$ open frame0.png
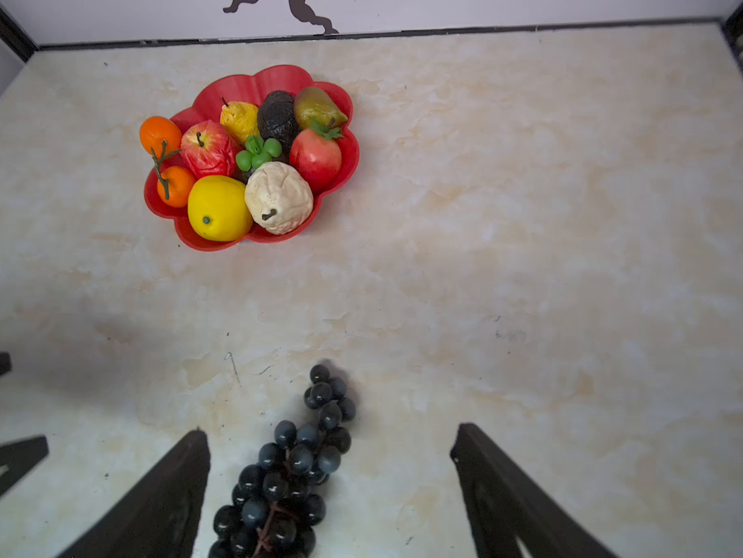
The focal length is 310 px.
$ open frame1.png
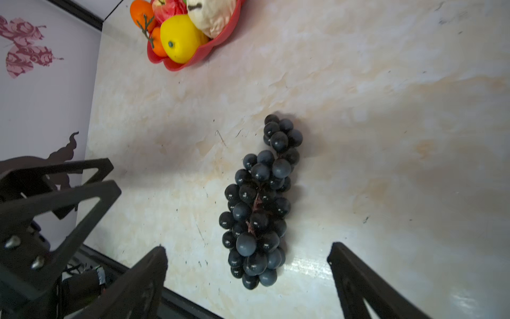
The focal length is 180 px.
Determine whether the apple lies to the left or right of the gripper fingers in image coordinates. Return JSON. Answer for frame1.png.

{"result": "left"}

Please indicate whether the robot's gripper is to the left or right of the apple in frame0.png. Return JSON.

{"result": "right"}

